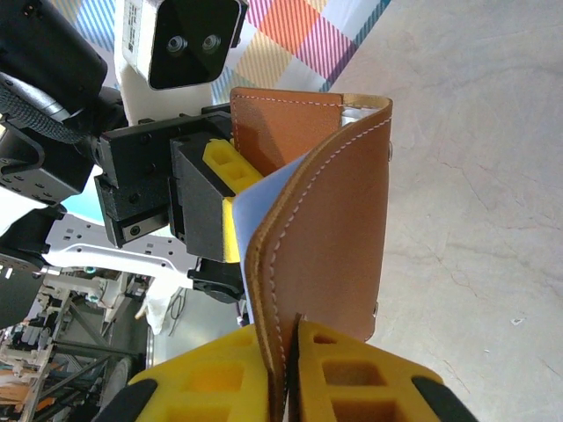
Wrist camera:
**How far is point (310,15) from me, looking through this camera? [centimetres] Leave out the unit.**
65.1

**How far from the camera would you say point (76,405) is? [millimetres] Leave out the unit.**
3096

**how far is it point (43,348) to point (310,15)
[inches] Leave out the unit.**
142.0

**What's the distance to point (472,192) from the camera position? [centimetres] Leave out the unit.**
34.9

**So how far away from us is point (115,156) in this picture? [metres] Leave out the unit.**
0.153

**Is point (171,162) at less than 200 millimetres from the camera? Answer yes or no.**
Yes

